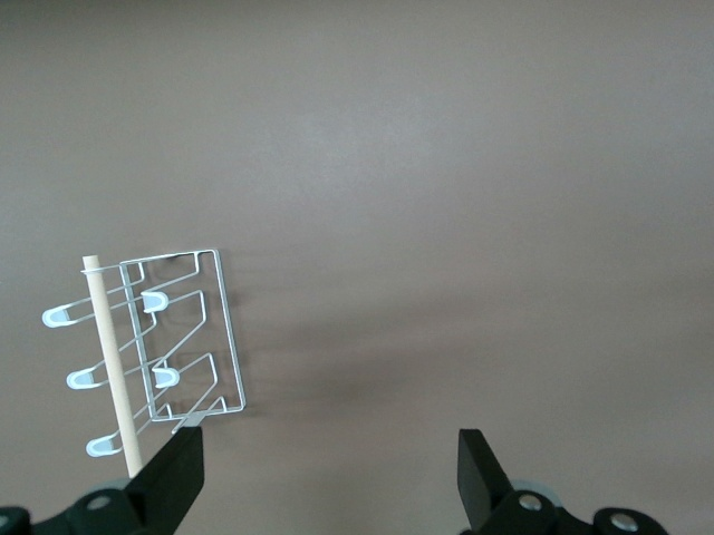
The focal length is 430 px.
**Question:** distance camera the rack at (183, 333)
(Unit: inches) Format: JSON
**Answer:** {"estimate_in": 23.2}

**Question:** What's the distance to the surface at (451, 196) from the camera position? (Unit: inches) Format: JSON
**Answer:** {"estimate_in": 22.0}

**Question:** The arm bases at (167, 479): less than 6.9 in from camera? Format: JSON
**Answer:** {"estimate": true}

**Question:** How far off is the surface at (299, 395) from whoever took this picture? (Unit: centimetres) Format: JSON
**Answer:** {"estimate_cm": 59.8}

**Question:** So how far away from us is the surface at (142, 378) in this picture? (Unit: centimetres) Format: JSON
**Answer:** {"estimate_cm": 59.5}

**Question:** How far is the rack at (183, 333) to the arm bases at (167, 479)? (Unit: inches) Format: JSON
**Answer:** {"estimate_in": 19.8}

